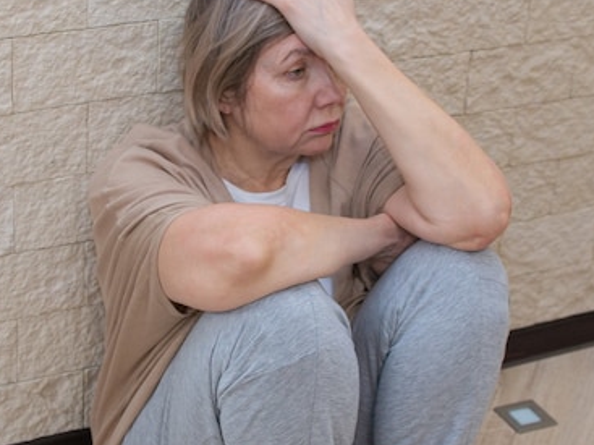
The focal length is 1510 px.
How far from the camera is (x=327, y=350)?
167cm

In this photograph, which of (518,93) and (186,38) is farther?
(518,93)

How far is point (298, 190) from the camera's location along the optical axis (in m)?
2.00

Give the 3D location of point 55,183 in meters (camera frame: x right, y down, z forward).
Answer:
(-0.32, -0.05, 1.96)

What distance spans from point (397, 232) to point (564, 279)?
72cm

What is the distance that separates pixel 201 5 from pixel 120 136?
8.8 inches

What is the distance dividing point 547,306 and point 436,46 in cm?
57

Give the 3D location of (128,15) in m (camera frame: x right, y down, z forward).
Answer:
(-0.21, -0.26, 1.92)

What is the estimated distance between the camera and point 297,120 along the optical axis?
185cm

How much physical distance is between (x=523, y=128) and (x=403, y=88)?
0.56 m

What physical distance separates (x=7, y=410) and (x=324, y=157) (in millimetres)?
558

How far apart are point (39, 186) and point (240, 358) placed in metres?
0.43

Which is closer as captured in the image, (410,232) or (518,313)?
(410,232)

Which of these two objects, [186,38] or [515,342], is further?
[515,342]

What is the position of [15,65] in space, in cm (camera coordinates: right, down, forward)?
(-35, -20, 186)

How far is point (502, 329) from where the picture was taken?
1.81m

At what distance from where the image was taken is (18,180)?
6.34ft

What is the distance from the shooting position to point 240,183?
1.96 m

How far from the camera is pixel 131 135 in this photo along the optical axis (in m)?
1.91

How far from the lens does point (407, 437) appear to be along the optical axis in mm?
1811

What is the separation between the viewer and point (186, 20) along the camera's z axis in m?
1.90
